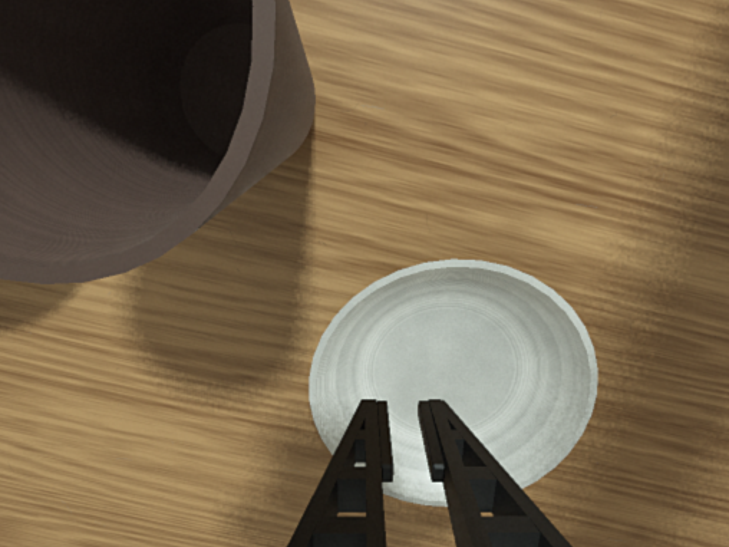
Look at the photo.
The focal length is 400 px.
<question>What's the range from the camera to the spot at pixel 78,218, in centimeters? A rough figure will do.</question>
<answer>It's 8 cm away.</answer>
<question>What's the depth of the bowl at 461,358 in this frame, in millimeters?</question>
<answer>189 mm.</answer>
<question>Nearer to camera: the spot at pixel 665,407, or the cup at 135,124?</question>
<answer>The cup at 135,124 is closer to the camera.</answer>
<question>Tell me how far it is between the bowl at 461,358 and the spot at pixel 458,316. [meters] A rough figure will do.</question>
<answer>Looks like 0.02 m.</answer>
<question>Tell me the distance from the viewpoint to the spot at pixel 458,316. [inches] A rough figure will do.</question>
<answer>It's roughly 7 in from the lens.</answer>
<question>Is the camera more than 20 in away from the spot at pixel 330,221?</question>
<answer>nope</answer>
